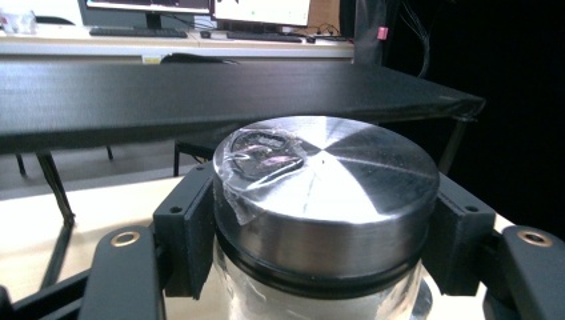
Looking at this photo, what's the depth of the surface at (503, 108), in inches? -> It's 46.9 inches away.
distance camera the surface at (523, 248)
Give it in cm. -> Depth: 6.0 centimeters.
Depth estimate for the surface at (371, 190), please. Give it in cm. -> The camera is 7.0 centimeters from the surface at (371, 190).
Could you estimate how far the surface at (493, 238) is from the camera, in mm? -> The surface at (493, 238) sits about 72 millimeters away.
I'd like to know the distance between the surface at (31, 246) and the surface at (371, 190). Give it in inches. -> roughly 20.8 inches
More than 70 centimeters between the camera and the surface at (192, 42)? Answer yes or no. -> Yes
